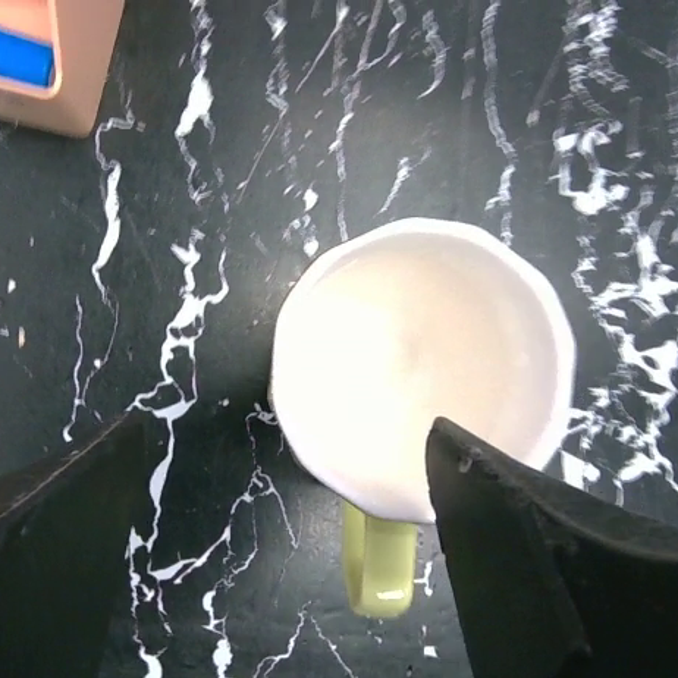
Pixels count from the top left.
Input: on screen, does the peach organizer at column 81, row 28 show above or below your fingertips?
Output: above
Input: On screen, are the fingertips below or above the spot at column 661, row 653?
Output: above
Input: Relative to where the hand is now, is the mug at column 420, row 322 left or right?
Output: right
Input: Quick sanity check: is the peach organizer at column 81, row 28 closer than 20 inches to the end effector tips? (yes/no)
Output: yes
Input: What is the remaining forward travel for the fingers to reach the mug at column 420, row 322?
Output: approximately 0.040 metres
